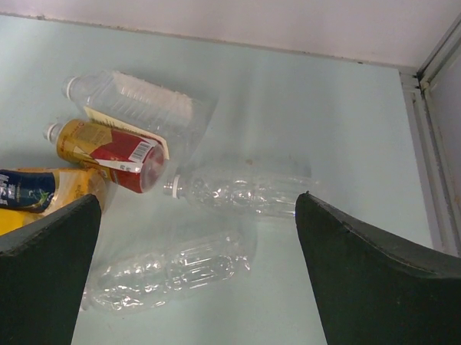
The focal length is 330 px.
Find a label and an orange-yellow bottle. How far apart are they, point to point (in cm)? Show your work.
Label: at (8, 189), depth ~ 41.0 cm
Orange-yellow bottle: at (35, 189), depth ~ 41.1 cm
Difference in the image plane ~ 3.4 cm
Depth difference = 41.1 - 41.0 = 0.1 cm
Straight-line distance = sqrt(difference in the image plane**2 + depth difference**2) = sqrt(3.4**2 + 0.1**2) = 3.4 cm
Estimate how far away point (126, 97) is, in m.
0.472
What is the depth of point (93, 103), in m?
0.471
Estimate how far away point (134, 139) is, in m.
0.441
